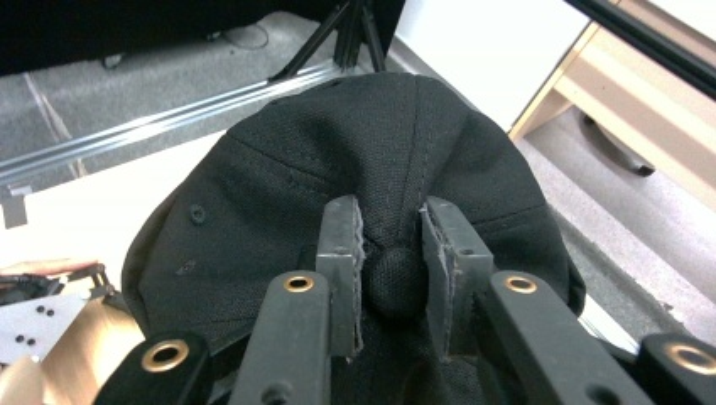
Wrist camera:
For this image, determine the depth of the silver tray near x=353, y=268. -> No silver tray in view, so I can't say.
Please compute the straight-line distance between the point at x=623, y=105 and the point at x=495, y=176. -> around 133.5 centimetres
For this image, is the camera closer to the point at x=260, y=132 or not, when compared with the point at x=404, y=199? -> no
